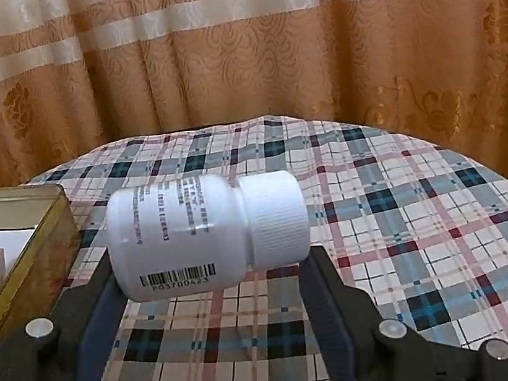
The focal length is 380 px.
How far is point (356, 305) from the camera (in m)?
0.085
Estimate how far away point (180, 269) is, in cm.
9.8
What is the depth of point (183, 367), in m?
0.185
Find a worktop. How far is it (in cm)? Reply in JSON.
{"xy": [424, 286], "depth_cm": 19.1}
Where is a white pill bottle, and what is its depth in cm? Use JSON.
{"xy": [202, 231], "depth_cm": 9.8}
